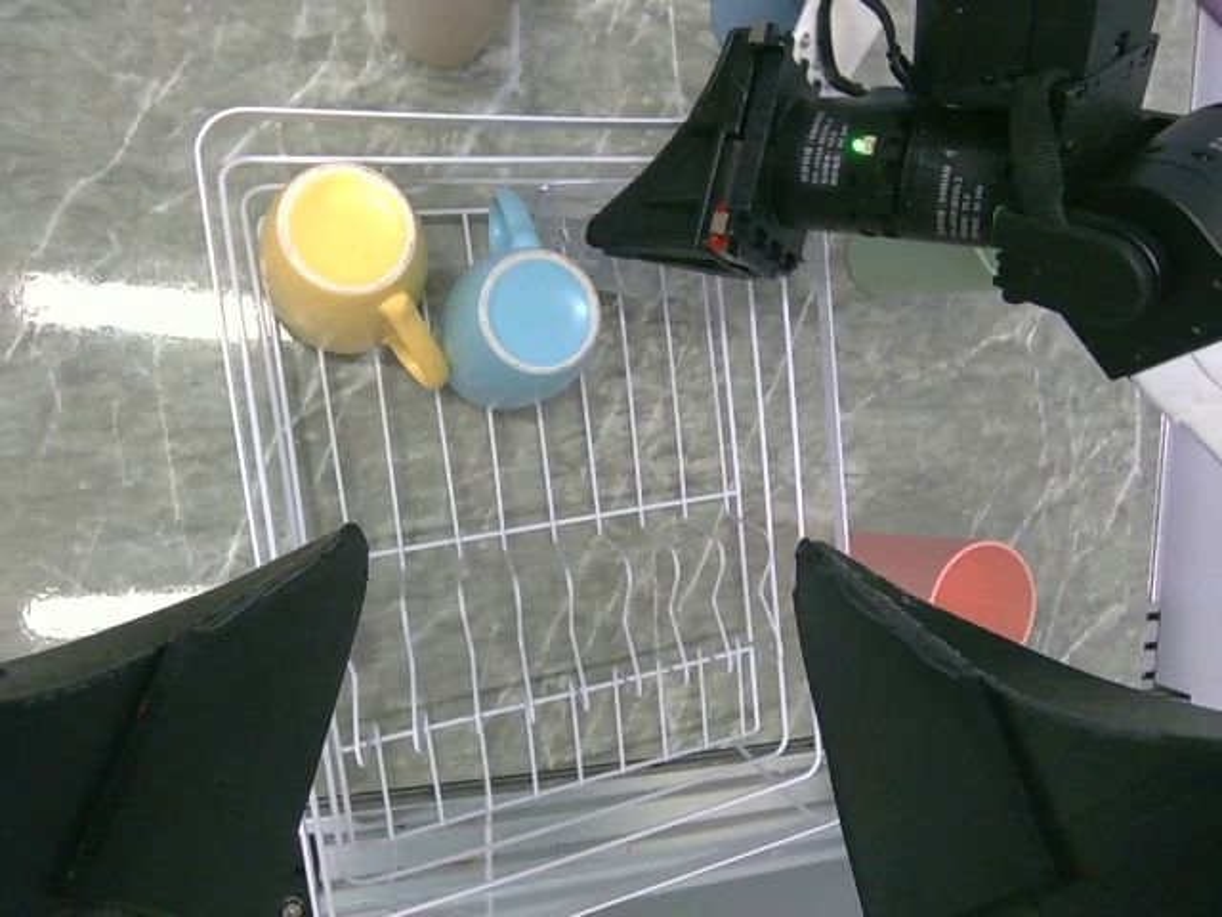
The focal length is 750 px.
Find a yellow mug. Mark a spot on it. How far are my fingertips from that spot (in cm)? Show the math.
Where the fingertips would meet: at (578, 552), depth ≈ 14.9 cm
Yellow mug: at (340, 239), depth ≈ 31.5 cm
Ahead = object depth - fingertip depth = 31.5 - 14.9 = 16.6 cm
Right of the fingertips ≈ -10.7 cm
Down from the fingertips ≈ -11.2 cm
Straight-line distance = √(ahead² + right² + down²) = √(16.6² + (-10.7)² + (-11.2)²) = 22.7 cm
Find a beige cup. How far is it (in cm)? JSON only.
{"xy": [443, 33], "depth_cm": 39.4}
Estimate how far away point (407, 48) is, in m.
0.430
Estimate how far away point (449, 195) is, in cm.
45.1
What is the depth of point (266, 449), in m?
0.423
